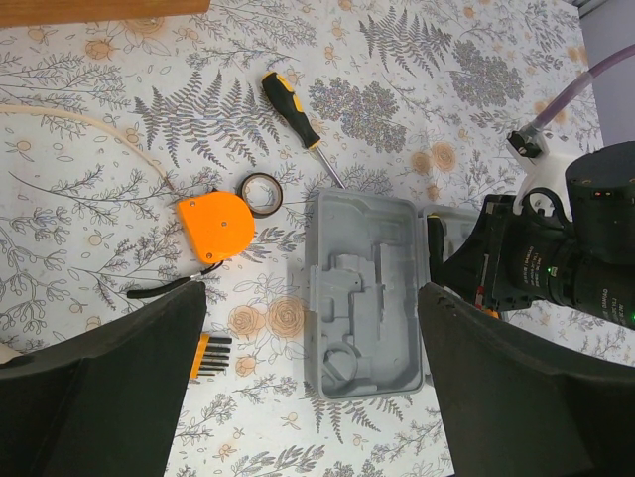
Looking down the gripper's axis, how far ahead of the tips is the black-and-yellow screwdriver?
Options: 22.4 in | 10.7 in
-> 10.7 in
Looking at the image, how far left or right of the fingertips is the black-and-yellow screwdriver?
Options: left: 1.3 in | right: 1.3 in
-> left: 1.3 in
